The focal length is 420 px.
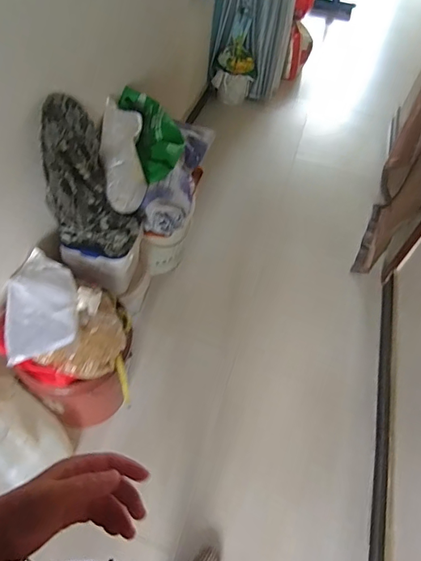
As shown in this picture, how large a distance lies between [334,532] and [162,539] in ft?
1.499

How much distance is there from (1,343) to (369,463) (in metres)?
1.085

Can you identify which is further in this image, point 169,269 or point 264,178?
point 264,178

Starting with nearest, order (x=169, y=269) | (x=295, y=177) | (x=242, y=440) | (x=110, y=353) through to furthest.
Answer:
(x=110, y=353)
(x=242, y=440)
(x=169, y=269)
(x=295, y=177)

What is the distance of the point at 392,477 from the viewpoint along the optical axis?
121.5 centimetres

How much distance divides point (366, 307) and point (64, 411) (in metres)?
1.128

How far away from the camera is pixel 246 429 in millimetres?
1353

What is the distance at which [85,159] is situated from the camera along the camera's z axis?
1.085 m

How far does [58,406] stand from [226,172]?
1.448 meters

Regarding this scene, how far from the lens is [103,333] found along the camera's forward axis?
1024 millimetres

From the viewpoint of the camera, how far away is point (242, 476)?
1.279 m

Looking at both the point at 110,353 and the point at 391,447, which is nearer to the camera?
the point at 110,353

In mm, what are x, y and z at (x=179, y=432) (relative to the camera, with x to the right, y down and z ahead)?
(-98, 455, 1326)

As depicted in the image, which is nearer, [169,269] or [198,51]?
[169,269]

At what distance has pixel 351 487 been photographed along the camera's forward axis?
4.240ft

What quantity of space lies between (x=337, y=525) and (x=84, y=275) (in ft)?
3.151

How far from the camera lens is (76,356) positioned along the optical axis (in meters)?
0.974

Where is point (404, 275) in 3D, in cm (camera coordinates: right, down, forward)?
(68.5, -2.5, 156.2)

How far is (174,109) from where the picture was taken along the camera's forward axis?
1.948 m

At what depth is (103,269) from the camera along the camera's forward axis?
113.9cm

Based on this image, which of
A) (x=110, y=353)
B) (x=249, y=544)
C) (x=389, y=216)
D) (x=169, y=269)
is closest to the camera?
(x=110, y=353)

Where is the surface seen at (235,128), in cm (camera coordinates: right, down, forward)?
(14.9, -89.4, 240.7)

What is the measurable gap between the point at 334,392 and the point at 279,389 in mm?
177
